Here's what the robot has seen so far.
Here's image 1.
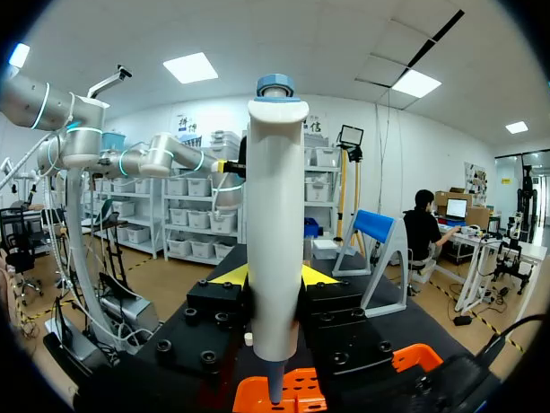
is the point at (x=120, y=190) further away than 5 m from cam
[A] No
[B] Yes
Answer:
A
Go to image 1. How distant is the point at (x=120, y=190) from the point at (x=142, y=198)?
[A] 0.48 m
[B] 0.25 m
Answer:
A
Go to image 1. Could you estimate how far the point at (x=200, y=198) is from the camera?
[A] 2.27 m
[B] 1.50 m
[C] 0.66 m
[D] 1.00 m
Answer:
A
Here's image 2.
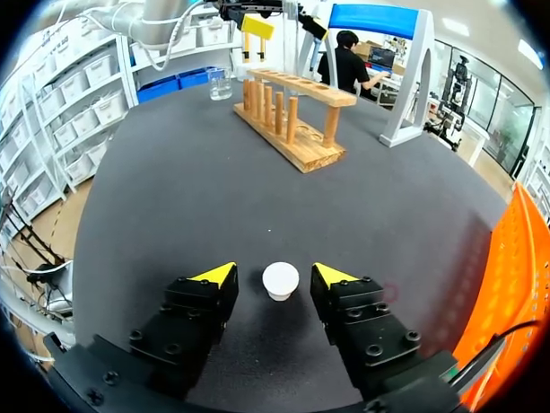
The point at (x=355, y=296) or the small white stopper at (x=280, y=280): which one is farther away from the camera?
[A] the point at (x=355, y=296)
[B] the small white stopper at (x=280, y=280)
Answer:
B
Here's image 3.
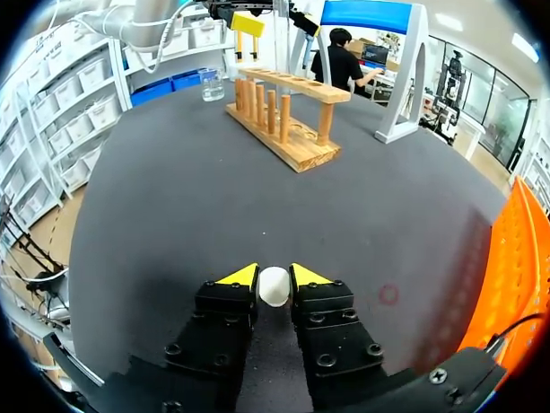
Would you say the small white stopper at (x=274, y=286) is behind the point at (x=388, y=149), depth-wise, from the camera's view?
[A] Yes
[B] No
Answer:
B
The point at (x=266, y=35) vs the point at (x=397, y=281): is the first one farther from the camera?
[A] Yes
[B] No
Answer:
A
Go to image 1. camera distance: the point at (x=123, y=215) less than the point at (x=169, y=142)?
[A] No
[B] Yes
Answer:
A
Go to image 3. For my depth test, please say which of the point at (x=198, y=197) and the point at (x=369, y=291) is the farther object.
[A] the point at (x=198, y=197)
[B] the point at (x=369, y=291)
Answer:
A
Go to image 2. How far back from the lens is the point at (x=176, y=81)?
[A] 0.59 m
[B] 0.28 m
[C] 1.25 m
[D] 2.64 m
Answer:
C
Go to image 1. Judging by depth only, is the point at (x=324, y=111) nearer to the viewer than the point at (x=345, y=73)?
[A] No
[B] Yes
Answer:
A
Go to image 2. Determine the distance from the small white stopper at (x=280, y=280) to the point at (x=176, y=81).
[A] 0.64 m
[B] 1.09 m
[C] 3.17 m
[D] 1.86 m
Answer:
D
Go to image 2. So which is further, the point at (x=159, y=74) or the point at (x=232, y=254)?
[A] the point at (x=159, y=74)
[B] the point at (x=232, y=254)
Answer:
A
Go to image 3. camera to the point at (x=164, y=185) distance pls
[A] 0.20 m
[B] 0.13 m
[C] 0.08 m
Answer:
A
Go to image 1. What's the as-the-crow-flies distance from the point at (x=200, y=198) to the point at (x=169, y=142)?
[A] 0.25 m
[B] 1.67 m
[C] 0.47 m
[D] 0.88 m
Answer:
B
